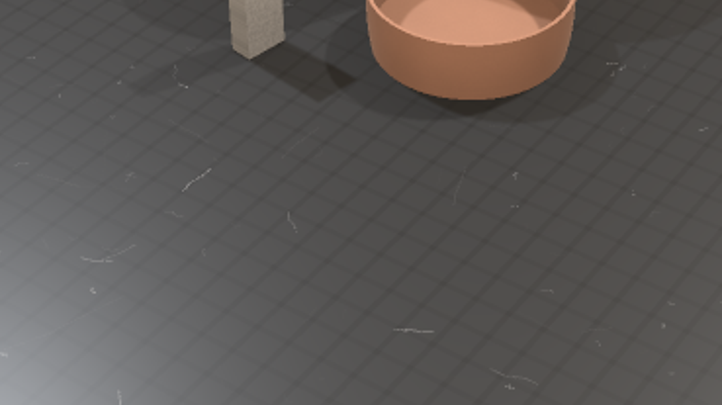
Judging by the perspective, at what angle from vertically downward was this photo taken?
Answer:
about 50 degrees
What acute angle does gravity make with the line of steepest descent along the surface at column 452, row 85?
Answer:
about 7 degrees
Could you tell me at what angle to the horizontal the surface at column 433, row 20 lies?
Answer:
about 0 degrees
